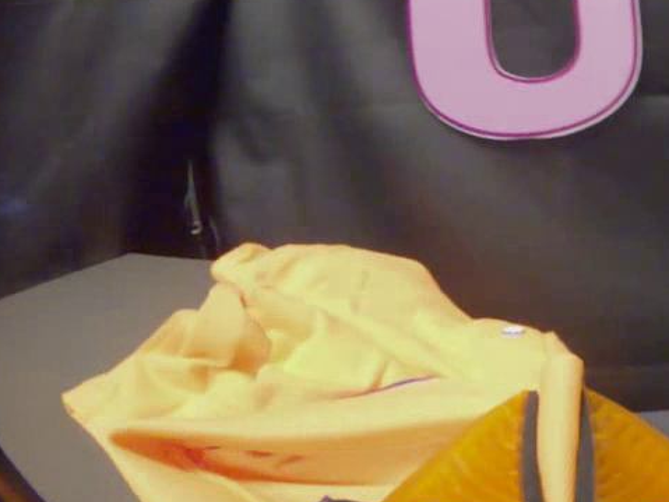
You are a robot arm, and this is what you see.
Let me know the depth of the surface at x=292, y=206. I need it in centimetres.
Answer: Roughly 66.0 cm.
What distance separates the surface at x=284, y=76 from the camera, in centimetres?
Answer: Depth: 61.5 cm.
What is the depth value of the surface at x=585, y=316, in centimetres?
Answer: Somewhere near 46.9 cm.
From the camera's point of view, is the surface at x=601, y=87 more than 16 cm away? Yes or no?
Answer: yes
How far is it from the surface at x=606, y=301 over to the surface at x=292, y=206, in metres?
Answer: 0.444 m
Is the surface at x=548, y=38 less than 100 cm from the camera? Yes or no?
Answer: yes
